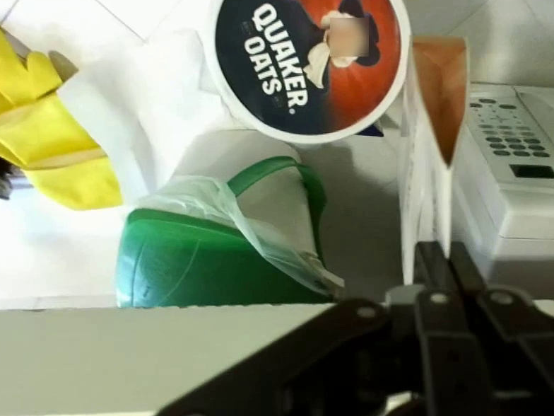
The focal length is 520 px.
Question: delta depth the point at <39, 223> vs the point at <382, 313>, in centimeters? Number only.
Answer: 61.4

Question: What depth would a depth sensor at the camera report for the point at <126, 247>, in centimeters? Number only.
Answer: 47.9

Question: Depth reading at the point at <337, 27>, in centimeters? Number only.
Answer: 32.4

